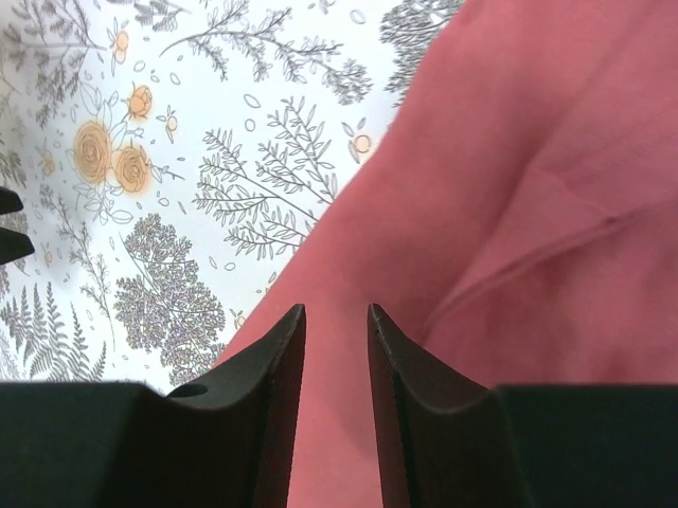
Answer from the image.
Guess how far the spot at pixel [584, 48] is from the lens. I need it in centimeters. 13.1
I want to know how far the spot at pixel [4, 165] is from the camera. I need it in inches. 12.5
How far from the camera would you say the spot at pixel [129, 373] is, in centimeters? 27.0
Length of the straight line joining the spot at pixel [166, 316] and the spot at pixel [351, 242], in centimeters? 13.8
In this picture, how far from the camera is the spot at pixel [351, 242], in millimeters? 172
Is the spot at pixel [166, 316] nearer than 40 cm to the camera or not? yes
